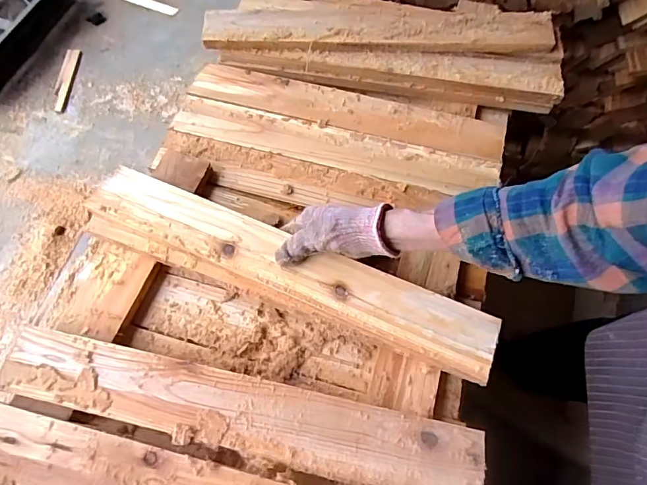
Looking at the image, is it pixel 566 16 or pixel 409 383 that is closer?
pixel 409 383

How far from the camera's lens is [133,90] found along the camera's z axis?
2.620 m

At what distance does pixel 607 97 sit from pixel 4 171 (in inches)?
107.05

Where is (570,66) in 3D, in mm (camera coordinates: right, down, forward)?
(698, -496, 1244)

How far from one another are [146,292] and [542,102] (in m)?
0.649

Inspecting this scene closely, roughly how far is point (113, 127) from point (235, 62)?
2.051 meters

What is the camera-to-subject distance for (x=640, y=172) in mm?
300

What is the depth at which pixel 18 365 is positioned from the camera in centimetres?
47.4

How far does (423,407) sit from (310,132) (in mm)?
426

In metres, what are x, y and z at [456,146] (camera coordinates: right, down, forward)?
(0.202, -0.145, 0.668)

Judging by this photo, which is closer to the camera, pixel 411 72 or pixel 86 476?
pixel 86 476

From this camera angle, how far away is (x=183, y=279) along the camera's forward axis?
56.9cm

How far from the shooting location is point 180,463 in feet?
1.396

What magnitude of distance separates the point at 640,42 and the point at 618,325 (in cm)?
91.0

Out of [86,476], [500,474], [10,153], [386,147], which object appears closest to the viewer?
[86,476]

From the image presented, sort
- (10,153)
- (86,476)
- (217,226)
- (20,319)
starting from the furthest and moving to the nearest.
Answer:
1. (10,153)
2. (20,319)
3. (217,226)
4. (86,476)

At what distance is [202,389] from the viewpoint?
1.517 ft

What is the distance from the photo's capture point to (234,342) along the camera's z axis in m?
0.524

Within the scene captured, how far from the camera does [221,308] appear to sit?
549mm

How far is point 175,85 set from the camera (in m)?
2.668

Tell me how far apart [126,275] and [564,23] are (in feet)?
3.788

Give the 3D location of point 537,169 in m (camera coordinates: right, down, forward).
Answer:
(0.808, -0.278, 1.668)

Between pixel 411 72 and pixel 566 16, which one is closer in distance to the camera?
pixel 411 72
